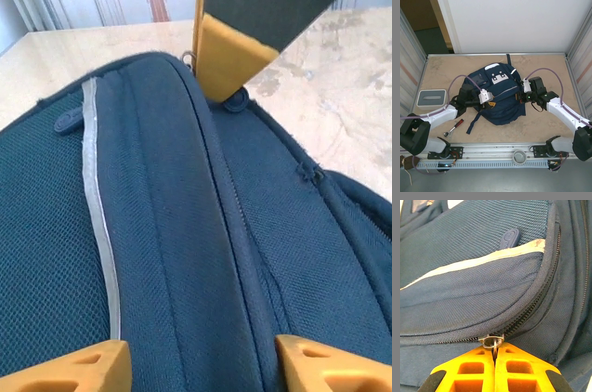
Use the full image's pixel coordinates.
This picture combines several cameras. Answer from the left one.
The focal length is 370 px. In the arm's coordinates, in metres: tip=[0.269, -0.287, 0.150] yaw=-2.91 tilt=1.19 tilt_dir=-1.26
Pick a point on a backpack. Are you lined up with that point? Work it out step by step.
Backpack: pixel (180, 260)
Going straight down, the gripper lands at: (206, 365)
Offset right in the picture: about -0.006 m
Offset up in the picture: about 0.029 m
Picture right, in the arm's axes = (cos(yaw), sin(yaw)) = (cos(-2.91), sin(-2.91)) = (-0.973, -0.230)
Picture up, in the arm's axes = (-sin(yaw), cos(yaw)) = (0.230, -0.973)
Move = offset right * picture right + offset up * picture up = -0.006 * (-0.973, -0.230) + 0.029 * (0.230, -0.973) = (0.013, -0.027) m
New position = tip + move = (0.269, -0.287) + (0.013, -0.027) = (0.282, -0.314) m
Distance to move = sqrt(0.013^2 + (-0.027)^2) = 0.030 m
Lined up (within 0.02 m)? 0.030 >= 0.02, so no
